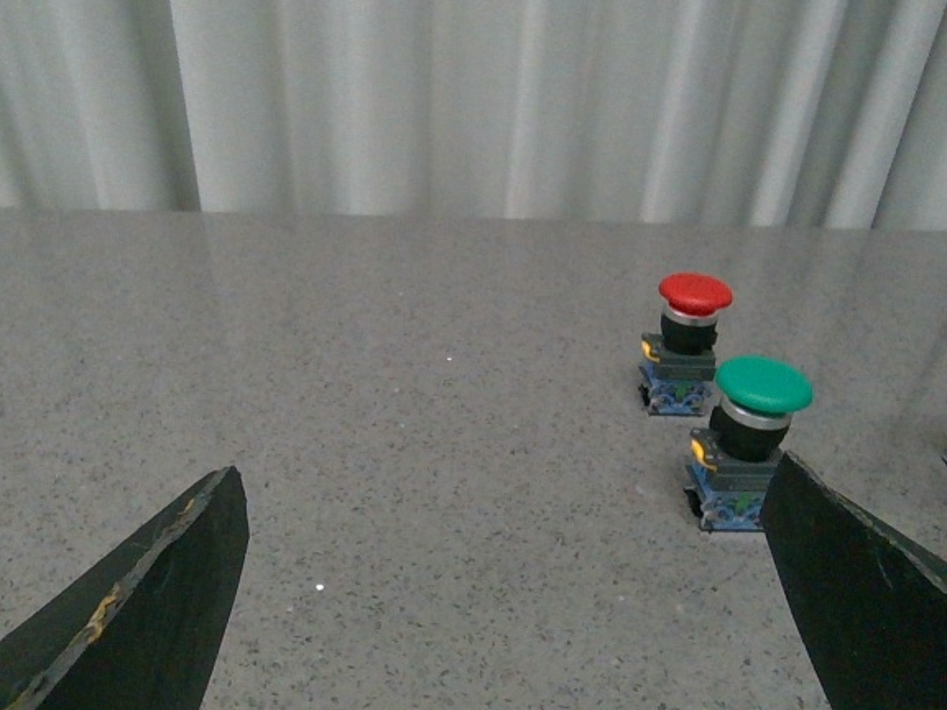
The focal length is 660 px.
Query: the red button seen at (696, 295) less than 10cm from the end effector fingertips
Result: Nope.
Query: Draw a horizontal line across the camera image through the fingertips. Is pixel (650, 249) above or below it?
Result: Above.
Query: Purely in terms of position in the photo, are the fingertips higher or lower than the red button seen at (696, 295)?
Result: Lower.
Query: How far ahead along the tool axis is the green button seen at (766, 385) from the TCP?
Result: 14.8cm.
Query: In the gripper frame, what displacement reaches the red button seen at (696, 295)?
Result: Right 12.8cm, down 8.3cm, forward 23.4cm.
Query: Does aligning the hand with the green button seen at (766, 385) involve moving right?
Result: Yep.
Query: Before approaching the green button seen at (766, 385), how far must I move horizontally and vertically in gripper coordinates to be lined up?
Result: Right 12.8cm, down 8.4cm.
